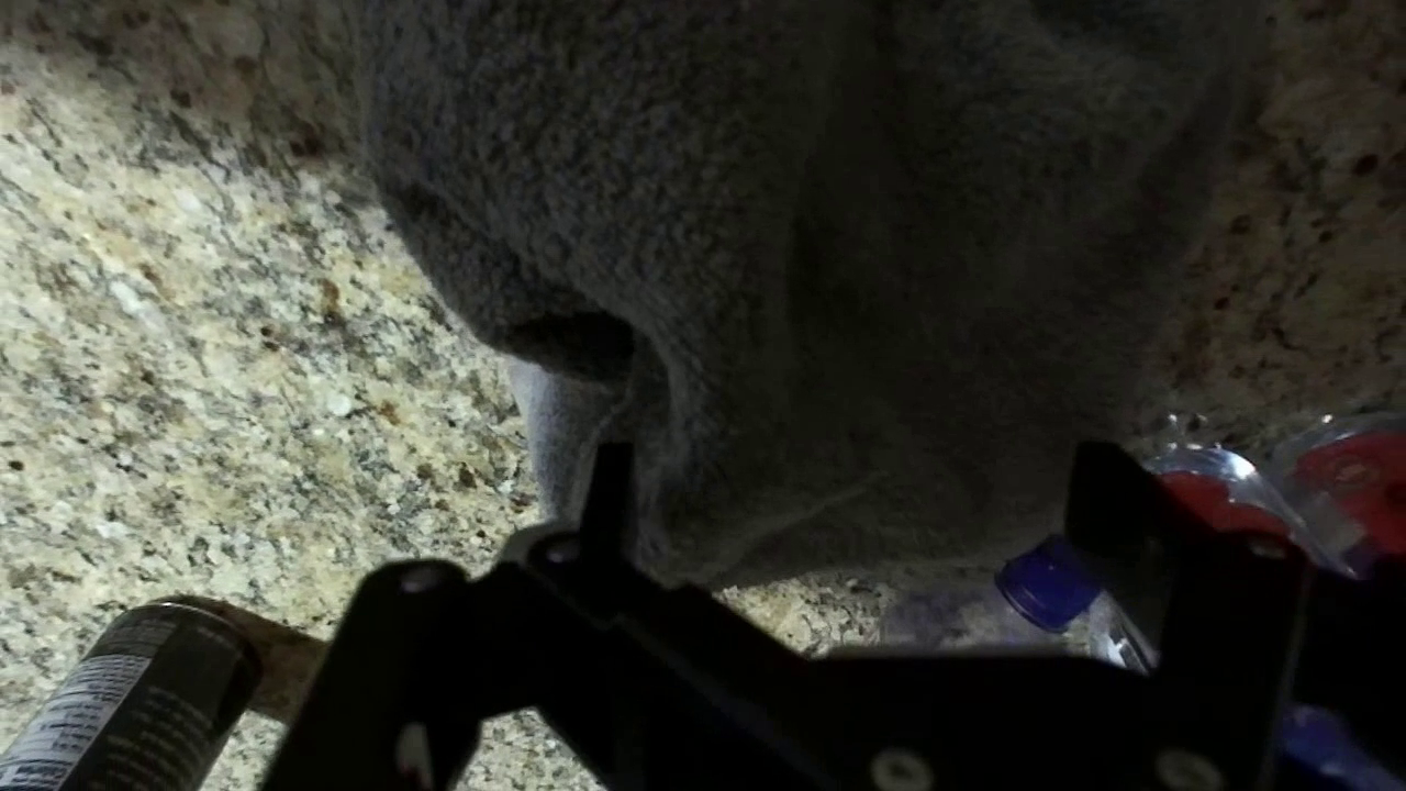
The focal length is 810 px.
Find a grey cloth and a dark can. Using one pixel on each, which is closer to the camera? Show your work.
Grey cloth: at (803, 221), depth: about 16.3 cm
Dark can: at (129, 728), depth: about 29.4 cm
Depths: 16.3 < 29.4
Closer: grey cloth
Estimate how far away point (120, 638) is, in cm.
32.3
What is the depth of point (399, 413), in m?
0.30
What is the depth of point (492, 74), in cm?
14.3
